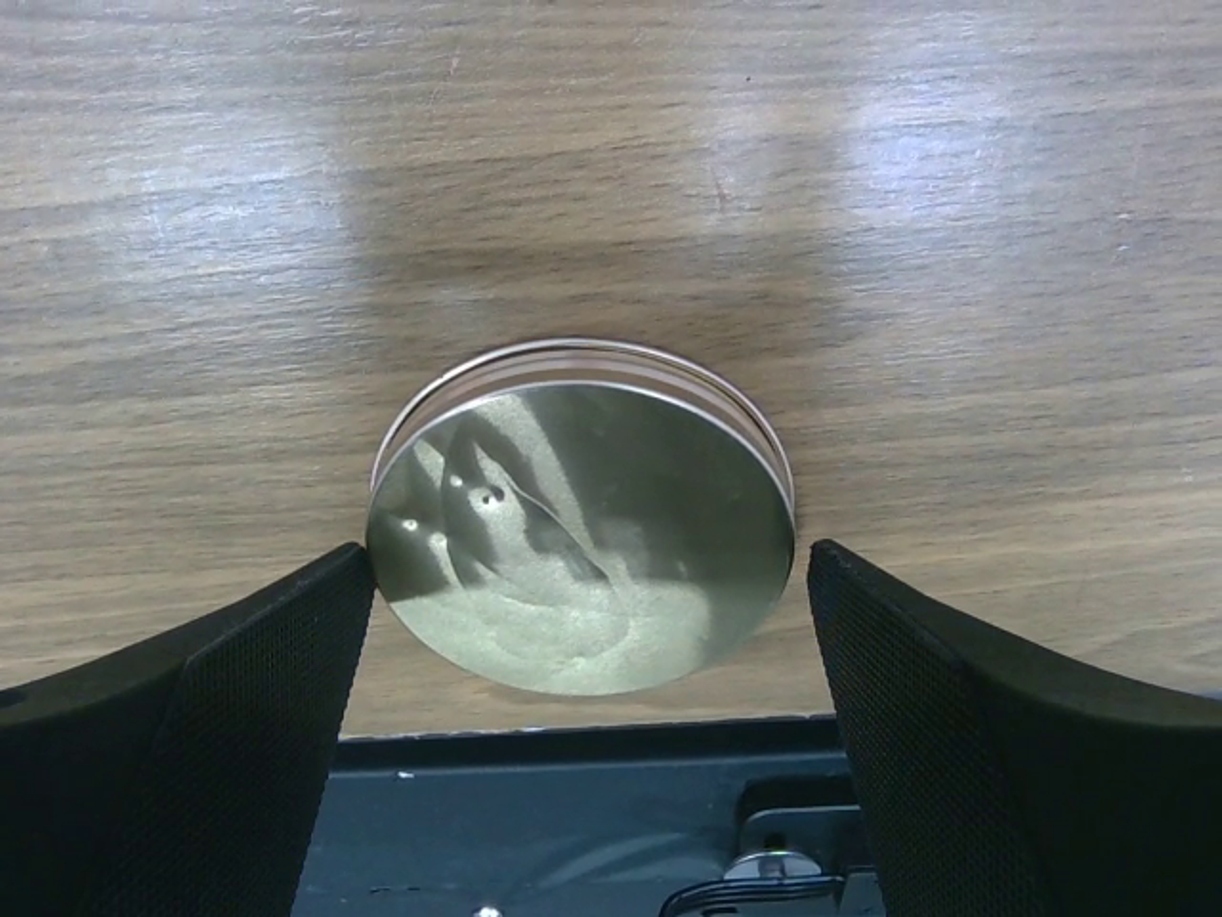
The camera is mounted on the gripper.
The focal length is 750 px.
What's the minimum gripper opening that fits around the shiny metal lid (centimeters)? Digits only. Answer: 7.9
In this picture, how far from the camera is the shiny metal lid (centimeters)? Digits only. Answer: 13.7
